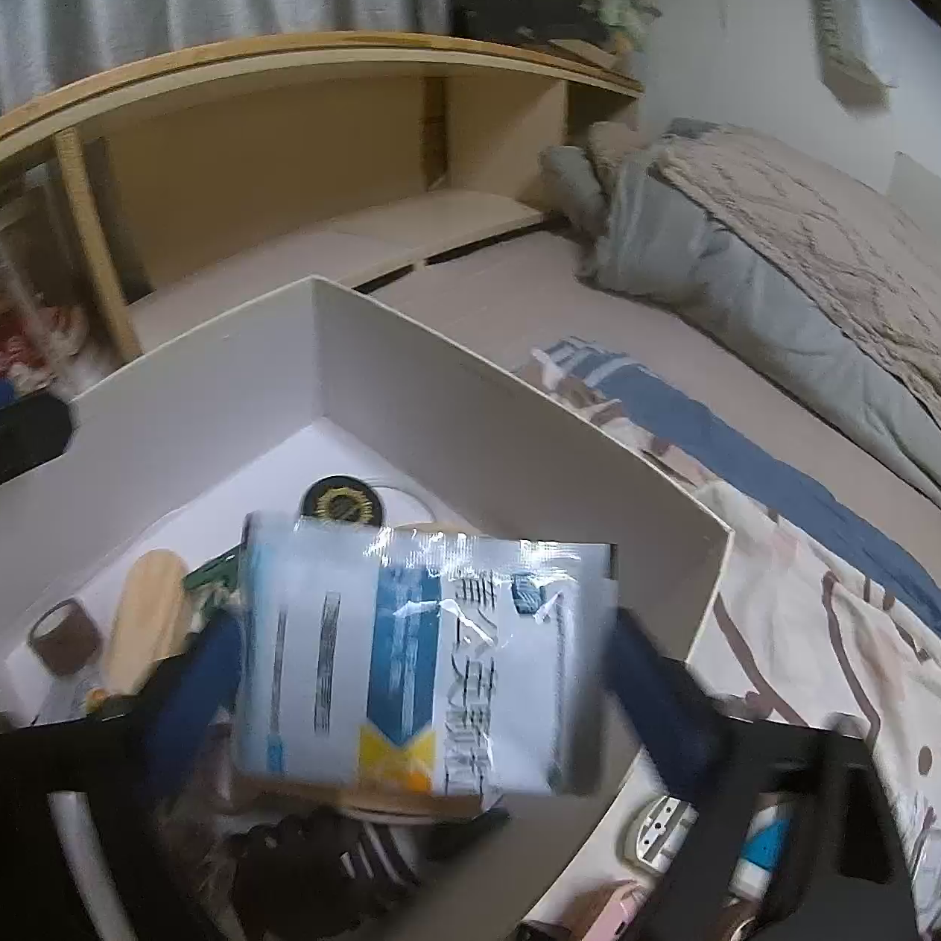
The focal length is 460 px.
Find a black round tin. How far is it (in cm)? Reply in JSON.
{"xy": [343, 503], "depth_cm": 26.2}
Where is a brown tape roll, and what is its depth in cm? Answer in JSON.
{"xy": [64, 635], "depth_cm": 17.9}
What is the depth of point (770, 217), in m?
0.372
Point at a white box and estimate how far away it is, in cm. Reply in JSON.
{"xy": [495, 396], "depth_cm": 21.3}
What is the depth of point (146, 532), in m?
0.256
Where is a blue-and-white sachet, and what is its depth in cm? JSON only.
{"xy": [412, 665], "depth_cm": 9.8}
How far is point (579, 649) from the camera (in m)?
0.100
